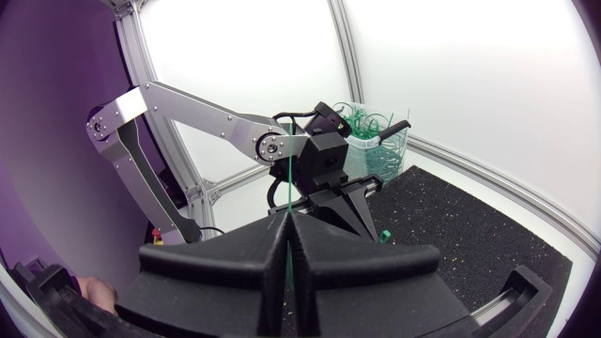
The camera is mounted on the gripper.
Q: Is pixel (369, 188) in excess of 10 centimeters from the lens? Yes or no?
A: yes
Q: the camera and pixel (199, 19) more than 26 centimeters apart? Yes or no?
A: yes
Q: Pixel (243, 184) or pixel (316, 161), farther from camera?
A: pixel (243, 184)
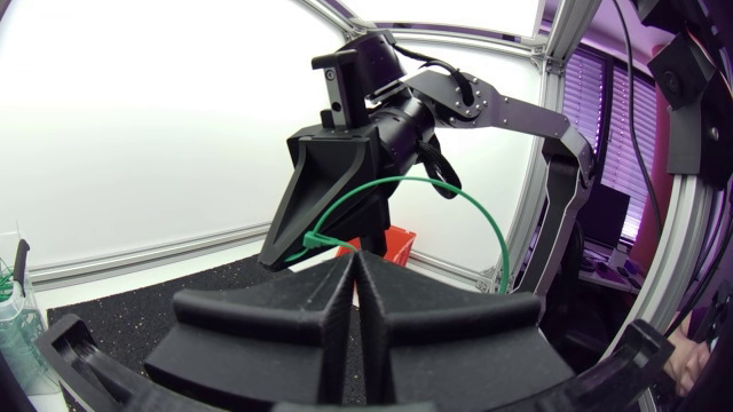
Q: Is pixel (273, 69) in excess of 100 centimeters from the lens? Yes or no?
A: no
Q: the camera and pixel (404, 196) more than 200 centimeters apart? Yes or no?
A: no
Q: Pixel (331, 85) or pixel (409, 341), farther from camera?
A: pixel (331, 85)
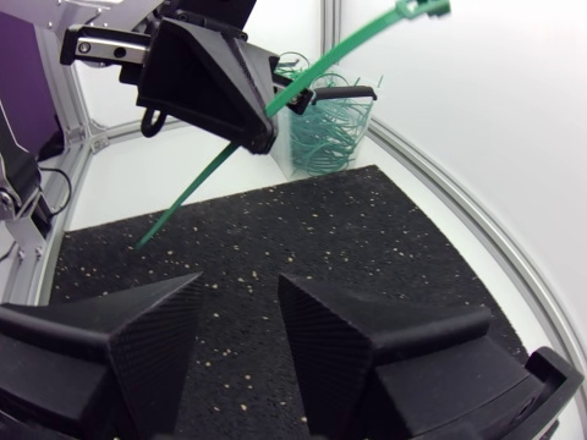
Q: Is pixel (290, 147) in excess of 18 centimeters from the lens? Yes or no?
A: yes
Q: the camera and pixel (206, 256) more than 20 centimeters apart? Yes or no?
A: yes
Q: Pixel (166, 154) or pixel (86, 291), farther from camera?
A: pixel (166, 154)
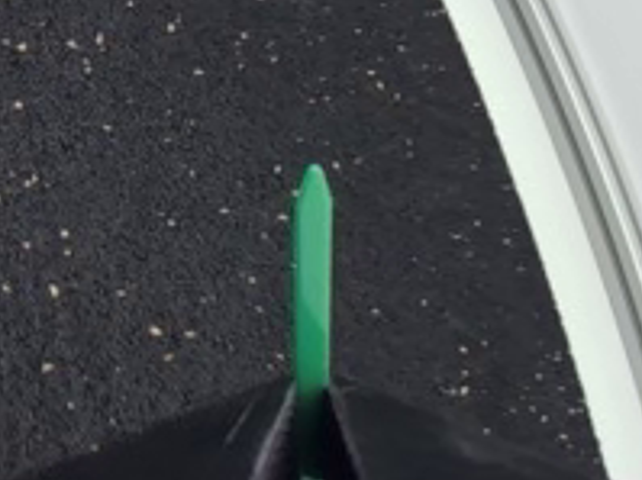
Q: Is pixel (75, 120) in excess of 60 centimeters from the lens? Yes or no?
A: no
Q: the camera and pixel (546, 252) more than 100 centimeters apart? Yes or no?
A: no
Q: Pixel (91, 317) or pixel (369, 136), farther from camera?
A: pixel (369, 136)
